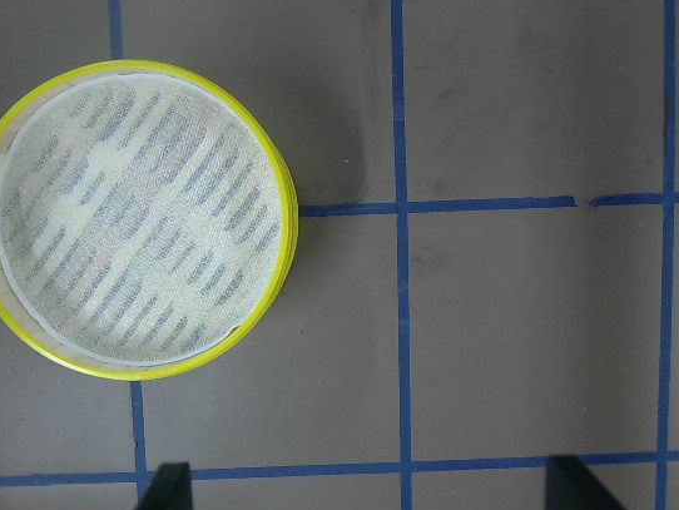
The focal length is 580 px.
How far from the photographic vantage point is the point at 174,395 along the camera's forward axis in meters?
0.52

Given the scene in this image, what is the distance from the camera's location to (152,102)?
1.335 feet

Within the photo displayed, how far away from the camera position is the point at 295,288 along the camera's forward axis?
0.52 m

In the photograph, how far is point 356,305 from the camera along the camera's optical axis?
51.8 centimetres

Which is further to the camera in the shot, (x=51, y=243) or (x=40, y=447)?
(x=40, y=447)

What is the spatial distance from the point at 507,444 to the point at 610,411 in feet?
0.32

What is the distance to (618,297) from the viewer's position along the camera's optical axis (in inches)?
20.65

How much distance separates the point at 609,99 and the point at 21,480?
0.63 m

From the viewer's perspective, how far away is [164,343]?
428 millimetres

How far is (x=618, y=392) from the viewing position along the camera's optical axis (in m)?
0.53

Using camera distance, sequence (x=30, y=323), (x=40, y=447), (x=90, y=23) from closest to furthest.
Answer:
(x=30, y=323)
(x=90, y=23)
(x=40, y=447)

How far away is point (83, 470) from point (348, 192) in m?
0.35

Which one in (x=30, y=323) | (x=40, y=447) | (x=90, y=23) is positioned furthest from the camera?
(x=40, y=447)

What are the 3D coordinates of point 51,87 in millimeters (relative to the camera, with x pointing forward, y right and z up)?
(385, -194, 113)

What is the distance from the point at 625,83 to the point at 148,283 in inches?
17.00

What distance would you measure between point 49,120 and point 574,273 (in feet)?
1.46

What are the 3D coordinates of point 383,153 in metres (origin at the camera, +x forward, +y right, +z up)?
(0.505, 0.039, 0.088)

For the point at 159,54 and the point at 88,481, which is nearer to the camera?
the point at 159,54

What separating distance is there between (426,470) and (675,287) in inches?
10.98

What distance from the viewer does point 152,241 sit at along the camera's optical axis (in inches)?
16.59

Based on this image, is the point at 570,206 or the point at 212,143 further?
the point at 570,206

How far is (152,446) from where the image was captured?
52.6 cm

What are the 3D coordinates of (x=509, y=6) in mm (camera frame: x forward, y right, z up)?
(496, 145, 212)
